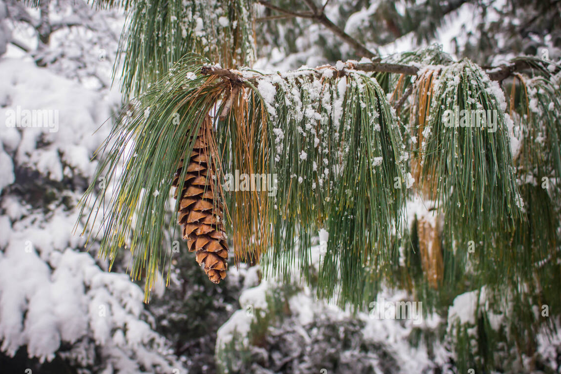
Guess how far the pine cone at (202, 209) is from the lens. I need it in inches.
21.6 inches
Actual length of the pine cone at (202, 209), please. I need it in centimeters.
19.5 centimeters
